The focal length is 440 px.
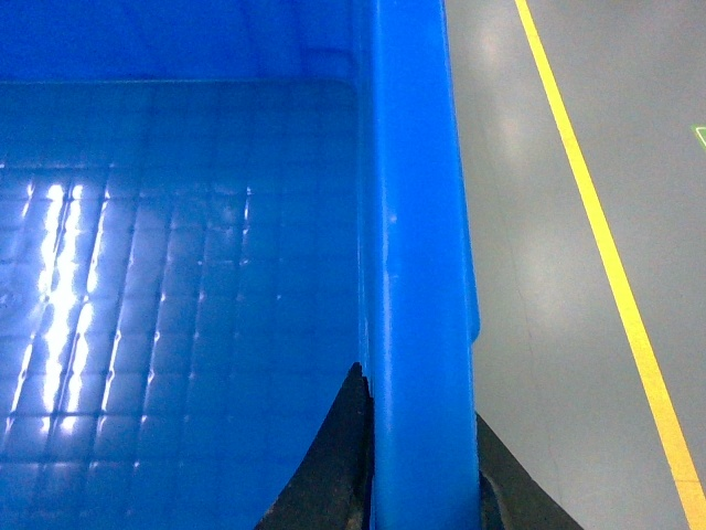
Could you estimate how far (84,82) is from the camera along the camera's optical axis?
0.936 ft

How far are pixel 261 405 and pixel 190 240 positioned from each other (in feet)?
0.338

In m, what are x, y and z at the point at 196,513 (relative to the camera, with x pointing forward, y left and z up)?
(0.208, 0.078, -0.114)

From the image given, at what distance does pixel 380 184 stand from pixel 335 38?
212 millimetres

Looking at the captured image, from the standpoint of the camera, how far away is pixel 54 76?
28.2 centimetres

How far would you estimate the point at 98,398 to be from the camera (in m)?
0.227

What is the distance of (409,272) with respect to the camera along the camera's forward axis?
73mm

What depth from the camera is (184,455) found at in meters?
0.216

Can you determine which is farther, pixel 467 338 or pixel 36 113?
pixel 36 113

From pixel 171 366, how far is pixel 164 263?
5.9 centimetres

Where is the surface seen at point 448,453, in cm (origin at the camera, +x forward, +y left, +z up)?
(6.6, -1.3, -2.7)

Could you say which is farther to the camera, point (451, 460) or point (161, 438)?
point (161, 438)

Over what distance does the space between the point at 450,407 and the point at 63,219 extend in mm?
275

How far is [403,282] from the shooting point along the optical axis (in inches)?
2.87

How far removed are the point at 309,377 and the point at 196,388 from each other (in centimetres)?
5.8

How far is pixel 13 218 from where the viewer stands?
25.9 centimetres

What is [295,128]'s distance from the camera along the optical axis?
0.274 meters

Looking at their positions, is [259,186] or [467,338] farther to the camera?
[259,186]

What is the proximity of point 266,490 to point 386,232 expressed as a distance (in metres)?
0.186

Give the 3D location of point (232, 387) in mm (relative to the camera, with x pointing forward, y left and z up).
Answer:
(227, 66, -58)

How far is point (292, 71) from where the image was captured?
0.276 m
